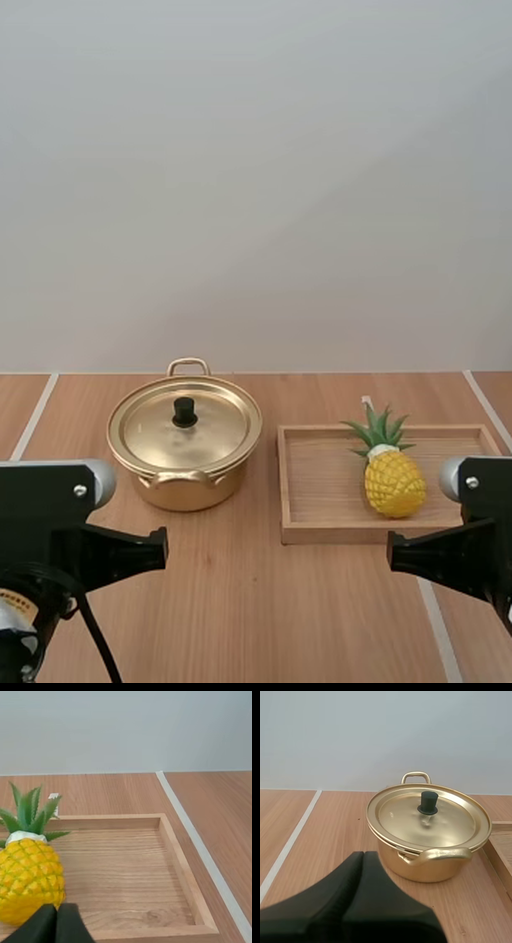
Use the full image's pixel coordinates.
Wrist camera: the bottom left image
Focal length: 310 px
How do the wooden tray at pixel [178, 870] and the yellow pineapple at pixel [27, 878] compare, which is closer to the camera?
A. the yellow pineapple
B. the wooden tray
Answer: A. the yellow pineapple
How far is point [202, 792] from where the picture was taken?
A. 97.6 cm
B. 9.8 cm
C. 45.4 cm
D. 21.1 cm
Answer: C. 45.4 cm
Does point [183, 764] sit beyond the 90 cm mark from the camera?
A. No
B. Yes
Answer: A. No
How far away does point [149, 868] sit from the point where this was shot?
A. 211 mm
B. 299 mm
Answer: B. 299 mm
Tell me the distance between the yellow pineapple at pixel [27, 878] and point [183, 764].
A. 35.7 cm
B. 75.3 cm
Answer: A. 35.7 cm
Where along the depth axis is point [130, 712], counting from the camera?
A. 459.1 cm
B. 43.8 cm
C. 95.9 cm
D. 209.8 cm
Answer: B. 43.8 cm
